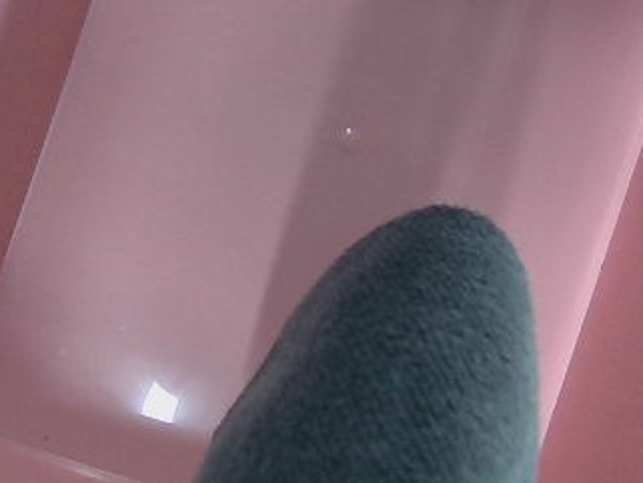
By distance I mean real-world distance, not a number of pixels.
distance between pixel 9,51 and pixel 347,37	130 millimetres
camera-nearest of pixel 9,51 and pixel 347,37	pixel 9,51
point-to-point distance pixel 91,271–pixel 73,121	58 millimetres
